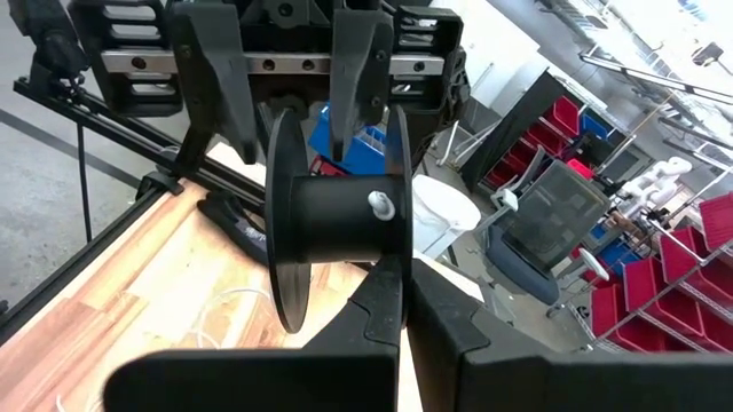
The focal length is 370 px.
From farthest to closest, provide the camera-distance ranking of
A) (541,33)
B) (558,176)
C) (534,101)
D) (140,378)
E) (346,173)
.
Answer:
(541,33)
(534,101)
(558,176)
(346,173)
(140,378)

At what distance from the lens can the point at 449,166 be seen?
16.053 ft

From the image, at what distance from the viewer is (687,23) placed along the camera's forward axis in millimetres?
3859

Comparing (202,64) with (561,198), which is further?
(561,198)

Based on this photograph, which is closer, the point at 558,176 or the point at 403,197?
the point at 403,197

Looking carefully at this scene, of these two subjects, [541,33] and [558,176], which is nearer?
[558,176]

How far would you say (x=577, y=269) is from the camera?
250.4 centimetres

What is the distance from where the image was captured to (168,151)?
0.658 m

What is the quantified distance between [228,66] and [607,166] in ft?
15.918

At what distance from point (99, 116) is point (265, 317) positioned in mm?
477

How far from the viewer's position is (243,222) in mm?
637

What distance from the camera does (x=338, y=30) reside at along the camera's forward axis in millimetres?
170

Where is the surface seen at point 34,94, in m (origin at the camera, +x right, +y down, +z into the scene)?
(-0.538, -0.183, 0.594)

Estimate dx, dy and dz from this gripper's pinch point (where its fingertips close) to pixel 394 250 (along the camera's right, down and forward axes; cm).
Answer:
(-0.3, -0.6, 0.0)

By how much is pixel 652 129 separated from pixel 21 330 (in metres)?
5.990

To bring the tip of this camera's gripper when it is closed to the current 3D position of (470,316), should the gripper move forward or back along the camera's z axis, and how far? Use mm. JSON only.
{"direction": "back", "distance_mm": 40}

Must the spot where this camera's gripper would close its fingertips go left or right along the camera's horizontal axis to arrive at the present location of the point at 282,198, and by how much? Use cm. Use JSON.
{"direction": "left", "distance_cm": 3.5}

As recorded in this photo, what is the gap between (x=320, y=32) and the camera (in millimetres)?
191

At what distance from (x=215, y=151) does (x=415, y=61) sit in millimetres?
674

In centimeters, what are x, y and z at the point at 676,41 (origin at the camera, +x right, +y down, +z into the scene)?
(331.9, -179.2, 396.6)

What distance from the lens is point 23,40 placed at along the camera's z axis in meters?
1.939

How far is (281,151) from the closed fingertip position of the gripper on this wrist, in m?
0.050

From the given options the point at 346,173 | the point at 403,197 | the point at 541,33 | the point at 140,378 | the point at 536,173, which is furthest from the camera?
the point at 541,33

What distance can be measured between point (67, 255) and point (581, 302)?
3.550 m

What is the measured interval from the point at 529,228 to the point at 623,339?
128.1 centimetres

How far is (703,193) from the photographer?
111.19 inches

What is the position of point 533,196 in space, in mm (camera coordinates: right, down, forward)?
(1056, -75, 2370)
